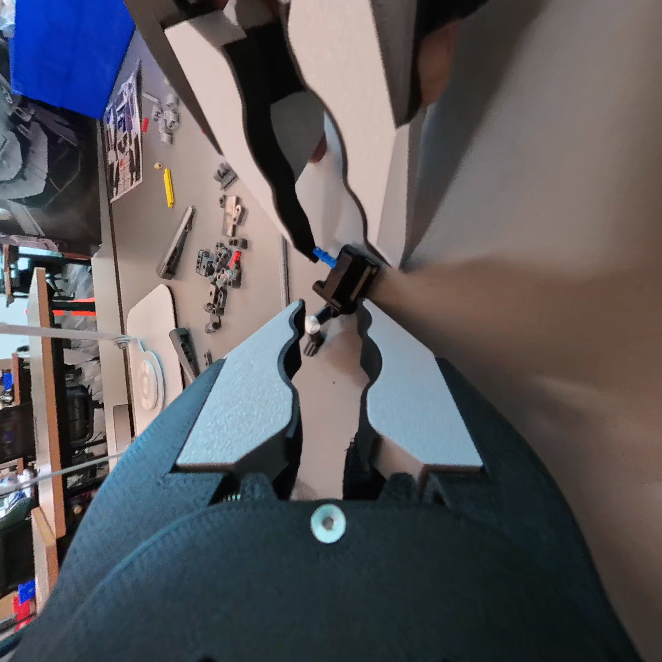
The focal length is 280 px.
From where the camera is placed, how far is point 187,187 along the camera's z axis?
0.285m

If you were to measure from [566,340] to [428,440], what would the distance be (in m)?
0.073

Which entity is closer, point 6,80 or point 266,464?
point 266,464

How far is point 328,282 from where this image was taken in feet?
0.497

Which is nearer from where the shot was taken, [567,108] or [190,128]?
[567,108]

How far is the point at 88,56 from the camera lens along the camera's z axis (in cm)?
38.2

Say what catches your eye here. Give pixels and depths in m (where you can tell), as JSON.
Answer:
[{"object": "white-tipped stub", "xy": [311, 328]}, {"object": "small black block assembly", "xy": [345, 283], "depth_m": 0.148}, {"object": "blue pin", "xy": [324, 257], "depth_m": 0.154}]

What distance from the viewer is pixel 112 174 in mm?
447

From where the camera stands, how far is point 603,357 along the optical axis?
3.70 inches

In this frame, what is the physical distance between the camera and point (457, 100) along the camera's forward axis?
12.0 centimetres

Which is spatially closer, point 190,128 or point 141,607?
point 141,607

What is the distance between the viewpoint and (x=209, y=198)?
10.18 inches

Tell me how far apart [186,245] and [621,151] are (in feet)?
1.048

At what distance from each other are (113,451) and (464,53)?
0.682 m

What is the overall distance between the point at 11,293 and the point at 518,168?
5.558 meters

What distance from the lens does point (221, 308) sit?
0.246 meters

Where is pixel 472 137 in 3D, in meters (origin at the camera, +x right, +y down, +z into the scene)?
(0.060, -0.082, 0.117)

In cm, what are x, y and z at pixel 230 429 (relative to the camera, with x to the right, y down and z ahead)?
(-2.5, 2.5, 7.0)
